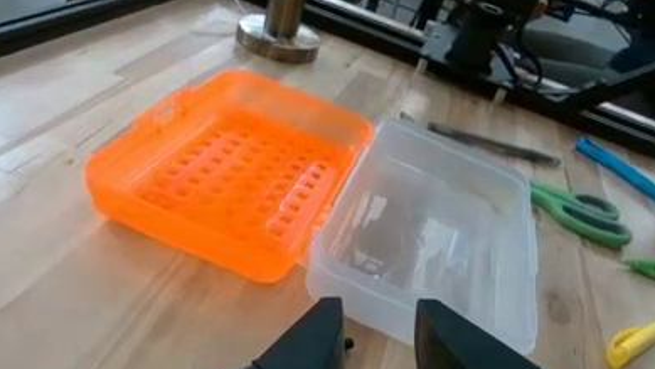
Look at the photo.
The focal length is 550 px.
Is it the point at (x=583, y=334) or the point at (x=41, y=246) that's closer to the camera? point at (x=41, y=246)
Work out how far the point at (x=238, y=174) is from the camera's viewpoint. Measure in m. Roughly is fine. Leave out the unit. 0.39
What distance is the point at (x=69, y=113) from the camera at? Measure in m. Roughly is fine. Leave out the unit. 0.41
